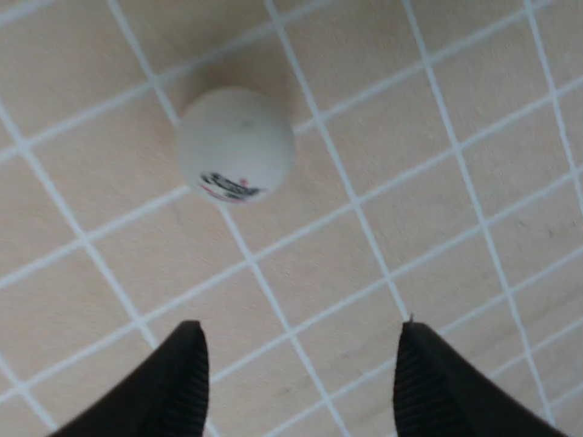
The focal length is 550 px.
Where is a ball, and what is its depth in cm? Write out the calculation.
Position in the image: (234, 149)
Opposite edges: (175, 146), (294, 146)
Size in pixels = 294 - 175 = 119 px
Real size ~ 3.8 cm
Distance from the camera = focal length * real size / size in pixels = 550 * 3.8 / 119 = 17.6 cm
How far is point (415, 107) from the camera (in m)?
0.221
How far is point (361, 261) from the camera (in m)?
0.233
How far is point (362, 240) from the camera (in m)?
0.230
